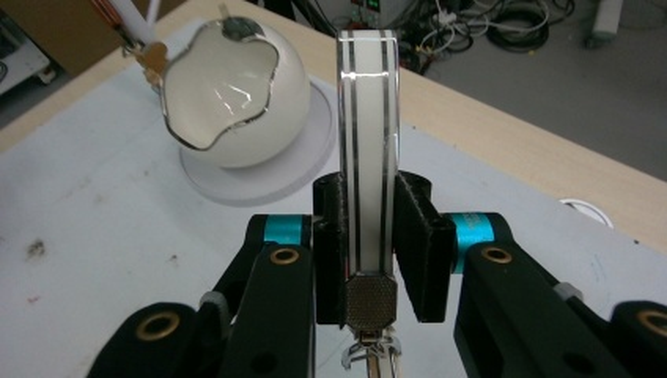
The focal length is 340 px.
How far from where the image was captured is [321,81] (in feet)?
1.270

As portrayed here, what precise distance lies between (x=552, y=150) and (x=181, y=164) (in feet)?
1.247

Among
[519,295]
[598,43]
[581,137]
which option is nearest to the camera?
[519,295]

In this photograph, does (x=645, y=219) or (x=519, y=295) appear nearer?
(x=519, y=295)

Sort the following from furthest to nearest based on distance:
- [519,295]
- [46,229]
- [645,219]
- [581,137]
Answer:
[581,137] → [46,229] → [645,219] → [519,295]

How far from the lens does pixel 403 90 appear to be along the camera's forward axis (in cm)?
40.0

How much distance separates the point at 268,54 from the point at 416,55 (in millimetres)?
1145

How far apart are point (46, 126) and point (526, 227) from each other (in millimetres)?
564

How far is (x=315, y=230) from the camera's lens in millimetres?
76

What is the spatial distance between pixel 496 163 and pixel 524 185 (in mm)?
43

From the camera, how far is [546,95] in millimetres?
1144

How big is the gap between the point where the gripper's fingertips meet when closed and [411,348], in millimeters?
179

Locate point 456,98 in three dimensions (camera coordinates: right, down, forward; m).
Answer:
(0.139, -0.101, 0.383)

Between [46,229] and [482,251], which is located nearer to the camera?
[482,251]

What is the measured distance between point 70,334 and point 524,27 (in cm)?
158.7

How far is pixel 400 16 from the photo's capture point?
1.429 metres

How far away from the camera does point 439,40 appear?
133.3 cm

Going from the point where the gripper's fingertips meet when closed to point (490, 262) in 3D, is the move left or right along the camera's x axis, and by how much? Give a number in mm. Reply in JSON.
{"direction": "right", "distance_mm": 21}

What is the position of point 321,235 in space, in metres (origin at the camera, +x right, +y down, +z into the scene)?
(-0.003, 0.010, 0.076)

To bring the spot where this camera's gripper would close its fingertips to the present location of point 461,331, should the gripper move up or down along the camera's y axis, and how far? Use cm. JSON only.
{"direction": "down", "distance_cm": 2.5}

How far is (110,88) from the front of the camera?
458 millimetres

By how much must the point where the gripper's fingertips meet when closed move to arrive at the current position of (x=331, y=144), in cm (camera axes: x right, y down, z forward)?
(-1.1, -5.1, 23.1)

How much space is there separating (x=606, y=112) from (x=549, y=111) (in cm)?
16.1

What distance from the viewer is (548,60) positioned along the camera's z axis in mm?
1216

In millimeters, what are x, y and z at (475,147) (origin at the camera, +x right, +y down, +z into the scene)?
(144, -41, 345)

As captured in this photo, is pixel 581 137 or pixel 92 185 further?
pixel 581 137

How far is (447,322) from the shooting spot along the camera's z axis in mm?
250
